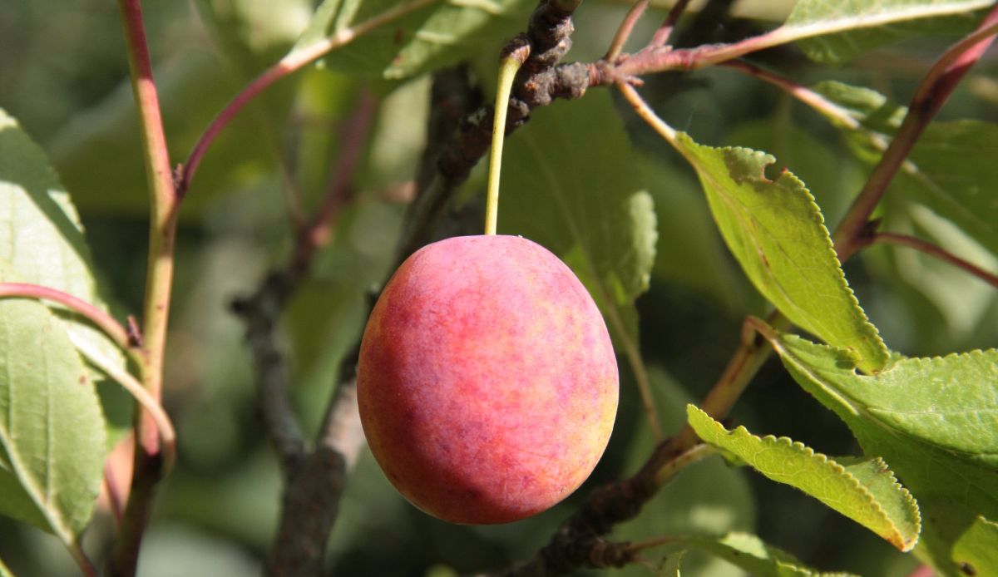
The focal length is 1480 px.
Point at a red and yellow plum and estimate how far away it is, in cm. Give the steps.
Position in the image: (487, 379)
Endpoints: (481, 235), (491, 521)
Span in pixels = √((491 - 481)² + (521 - 235)²) = 286 px
True span ≈ 3.6 cm
Depth = focal length × true span / span in pixels = 1480 × 3.6 / 286 = 18.6 cm
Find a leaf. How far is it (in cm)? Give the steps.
Position in the image: (585, 207)
Endpoints: (545, 109), (643, 378)
Span in pixels = √((643 - 545)² + (378 - 109)²) = 286 px
True span ≈ 4.7 cm
Depth = focal length × true span / span in pixels = 1480 × 4.7 / 286 = 24.3 cm
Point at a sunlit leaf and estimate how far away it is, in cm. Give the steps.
Position in the image: (784, 247)
Endpoints: (680, 133), (876, 371)
Span in pixels = √((876 - 680)² + (371 - 133)²) = 308 px
True span ≈ 4.2 cm
Depth = focal length × true span / span in pixels = 1480 × 4.2 / 308 = 20.2 cm
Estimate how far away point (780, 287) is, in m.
0.21
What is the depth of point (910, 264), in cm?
33.2
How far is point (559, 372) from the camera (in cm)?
18.7
